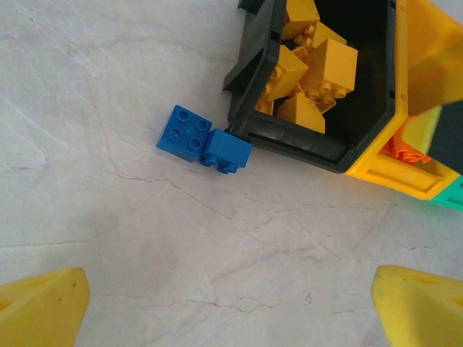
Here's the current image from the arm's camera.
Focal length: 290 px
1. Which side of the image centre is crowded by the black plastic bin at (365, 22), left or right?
right
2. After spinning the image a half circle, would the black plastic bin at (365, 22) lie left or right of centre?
left
